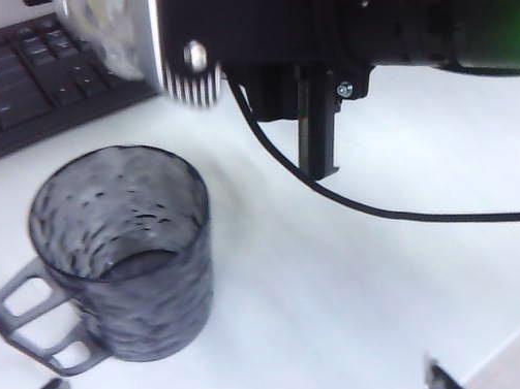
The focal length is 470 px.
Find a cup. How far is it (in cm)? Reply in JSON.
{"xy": [123, 250], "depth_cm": 29.6}
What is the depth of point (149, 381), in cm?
26.0
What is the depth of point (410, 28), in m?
0.177
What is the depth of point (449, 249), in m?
0.330
